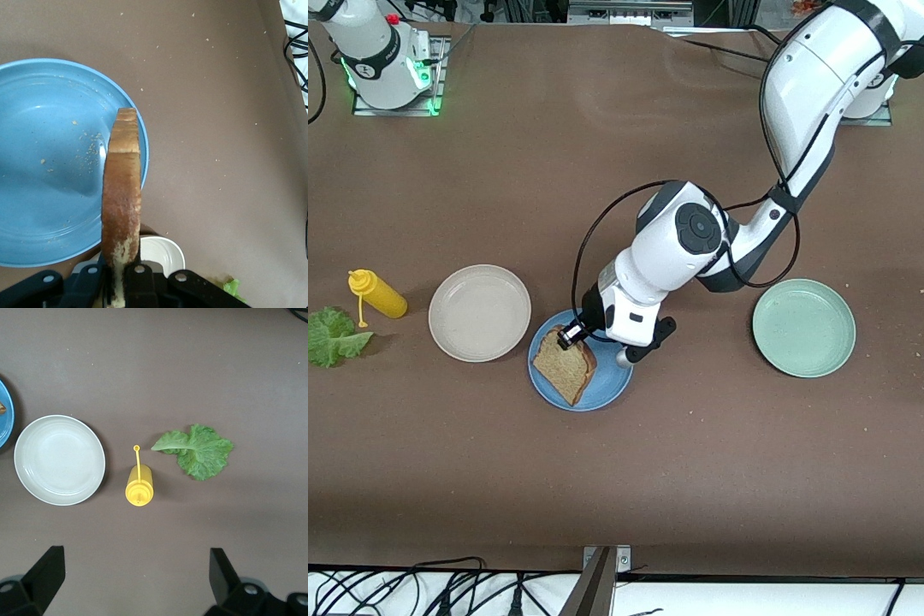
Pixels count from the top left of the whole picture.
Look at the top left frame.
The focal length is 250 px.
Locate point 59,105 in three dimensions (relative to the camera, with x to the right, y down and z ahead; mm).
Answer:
(-86, -44, 221)

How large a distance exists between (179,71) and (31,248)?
0.252 meters

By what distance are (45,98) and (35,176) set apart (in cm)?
7.2

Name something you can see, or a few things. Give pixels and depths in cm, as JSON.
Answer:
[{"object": "slice", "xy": [121, 199], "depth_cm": 8.9}]

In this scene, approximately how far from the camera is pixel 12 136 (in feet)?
0.671

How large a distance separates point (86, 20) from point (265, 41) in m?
0.270

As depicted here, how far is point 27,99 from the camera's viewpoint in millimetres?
204

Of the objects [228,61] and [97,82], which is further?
[228,61]

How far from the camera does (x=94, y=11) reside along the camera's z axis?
0.223m

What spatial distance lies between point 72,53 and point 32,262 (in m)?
0.203

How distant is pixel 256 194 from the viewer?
49.4cm

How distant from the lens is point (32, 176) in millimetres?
223

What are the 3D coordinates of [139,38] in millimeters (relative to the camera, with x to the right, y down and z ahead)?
(-15, -119, 256)

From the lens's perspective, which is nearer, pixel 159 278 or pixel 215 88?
pixel 159 278

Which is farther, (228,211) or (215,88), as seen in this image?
(228,211)

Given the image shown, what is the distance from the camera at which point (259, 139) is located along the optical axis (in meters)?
0.440

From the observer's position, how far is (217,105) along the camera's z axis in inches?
13.92

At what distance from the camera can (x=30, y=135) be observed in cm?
21.3
